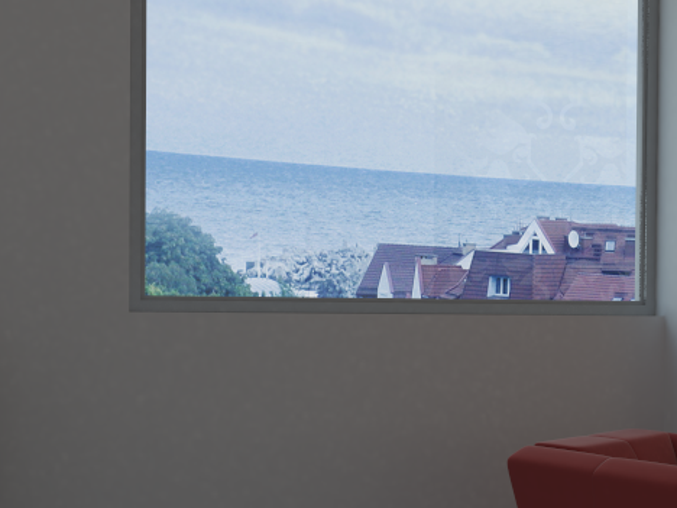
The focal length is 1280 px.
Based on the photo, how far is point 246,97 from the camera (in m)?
5.61

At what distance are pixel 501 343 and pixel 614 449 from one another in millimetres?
1083

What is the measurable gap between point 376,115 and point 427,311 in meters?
0.90

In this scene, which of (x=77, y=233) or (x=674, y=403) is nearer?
(x=77, y=233)

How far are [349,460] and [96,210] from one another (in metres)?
1.49

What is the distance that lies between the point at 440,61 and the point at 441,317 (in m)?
1.15

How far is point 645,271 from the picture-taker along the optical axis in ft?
19.4

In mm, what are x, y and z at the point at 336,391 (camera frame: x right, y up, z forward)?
(-9, -591, 5495)

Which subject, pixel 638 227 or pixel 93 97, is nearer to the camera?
pixel 93 97

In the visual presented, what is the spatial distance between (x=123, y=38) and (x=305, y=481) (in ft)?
6.55

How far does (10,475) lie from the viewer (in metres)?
5.23

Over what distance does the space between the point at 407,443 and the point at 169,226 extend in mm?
1382

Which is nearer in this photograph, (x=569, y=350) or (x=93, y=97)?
(x=93, y=97)

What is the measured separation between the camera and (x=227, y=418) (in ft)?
17.7

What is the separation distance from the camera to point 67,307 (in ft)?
17.4

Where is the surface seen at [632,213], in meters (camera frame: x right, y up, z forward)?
(1.37, 0.19, 5.93)

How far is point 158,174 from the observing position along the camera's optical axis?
5528 mm

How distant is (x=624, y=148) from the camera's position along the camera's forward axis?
5.94 metres

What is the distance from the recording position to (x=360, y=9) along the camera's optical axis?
18.8 ft

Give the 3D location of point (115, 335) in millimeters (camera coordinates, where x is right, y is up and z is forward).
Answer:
(-918, -336, 5333)

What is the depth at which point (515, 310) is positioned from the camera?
577 centimetres
